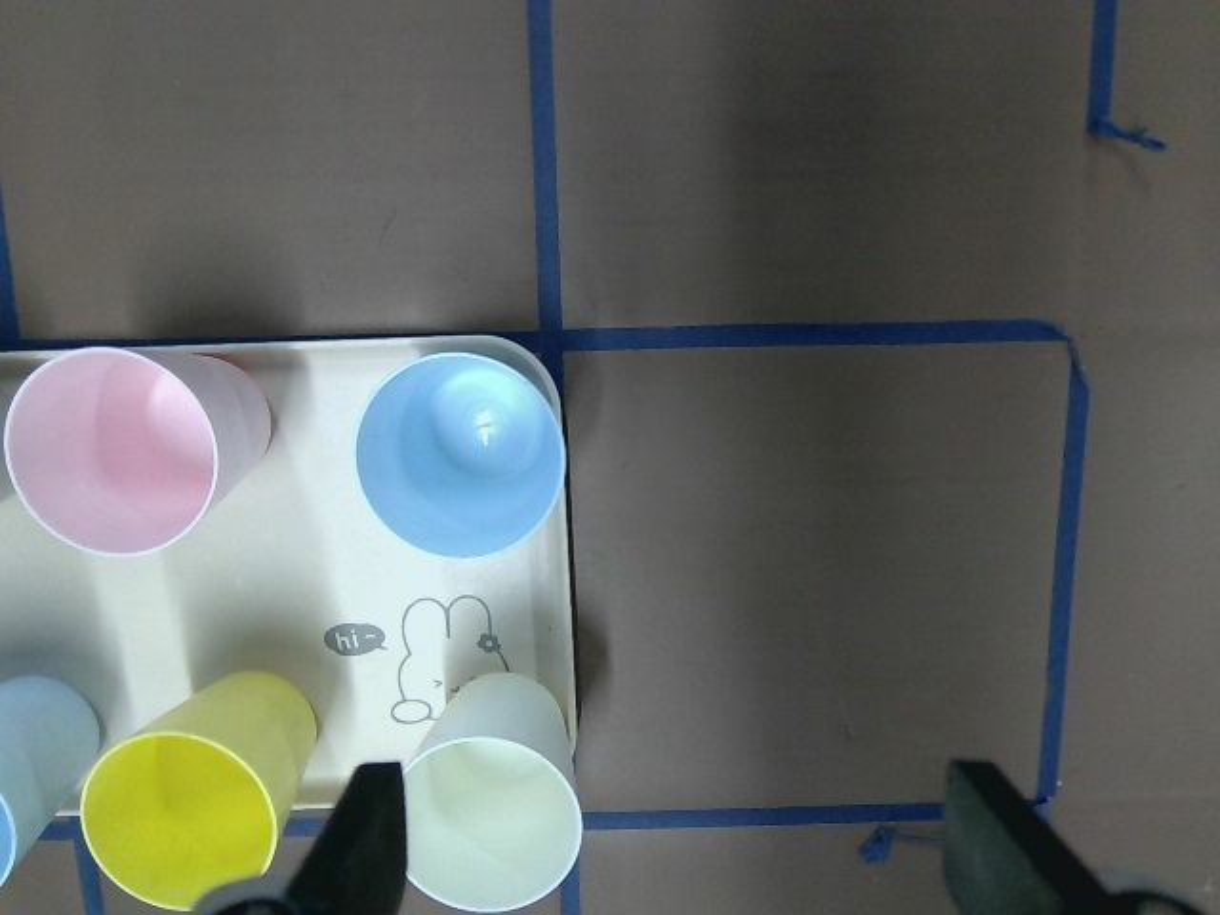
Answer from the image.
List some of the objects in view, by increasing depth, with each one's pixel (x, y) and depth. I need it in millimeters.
- pink cup: [113, 450]; 357 mm
- blue cup: [50, 736]; 380 mm
- yellow cup: [201, 799]; 392 mm
- blue cup: [460, 454]; 399 mm
- white cup: [494, 813]; 402 mm
- white tray: [292, 574]; 410 mm

